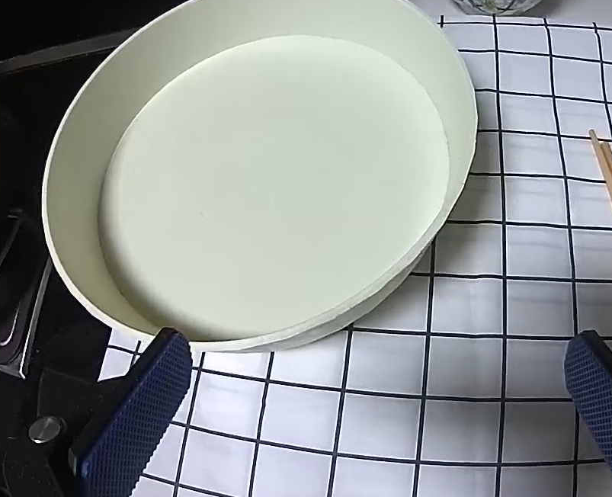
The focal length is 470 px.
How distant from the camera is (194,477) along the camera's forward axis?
0.26 metres

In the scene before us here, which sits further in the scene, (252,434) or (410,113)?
(410,113)

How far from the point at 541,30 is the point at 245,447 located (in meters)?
0.39

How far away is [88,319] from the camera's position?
1.061 feet

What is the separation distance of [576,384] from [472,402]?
16.9 centimetres

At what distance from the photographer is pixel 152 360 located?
97mm

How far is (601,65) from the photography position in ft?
1.03

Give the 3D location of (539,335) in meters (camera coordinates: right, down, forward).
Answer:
(0.141, 0.056, 0.258)

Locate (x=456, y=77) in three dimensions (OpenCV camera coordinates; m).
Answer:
(0.090, -0.104, 0.260)

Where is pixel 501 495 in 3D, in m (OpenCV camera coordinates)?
(0.104, 0.144, 0.224)

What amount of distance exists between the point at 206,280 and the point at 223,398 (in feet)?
0.25

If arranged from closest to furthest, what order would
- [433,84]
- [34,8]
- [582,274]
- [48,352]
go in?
1. [582,274]
2. [433,84]
3. [48,352]
4. [34,8]

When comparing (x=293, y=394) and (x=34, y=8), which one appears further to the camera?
(x=34, y=8)

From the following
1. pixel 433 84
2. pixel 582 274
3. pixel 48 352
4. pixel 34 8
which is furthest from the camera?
pixel 34 8

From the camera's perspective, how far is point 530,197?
0.30 metres

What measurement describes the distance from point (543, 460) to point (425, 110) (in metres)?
0.25

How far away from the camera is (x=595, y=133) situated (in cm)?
30.4

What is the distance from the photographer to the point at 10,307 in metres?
0.35

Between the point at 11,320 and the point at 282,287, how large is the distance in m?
0.25

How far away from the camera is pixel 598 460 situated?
217 millimetres

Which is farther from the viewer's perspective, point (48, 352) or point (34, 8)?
point (34, 8)

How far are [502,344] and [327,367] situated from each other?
0.11 m

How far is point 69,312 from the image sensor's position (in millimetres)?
336
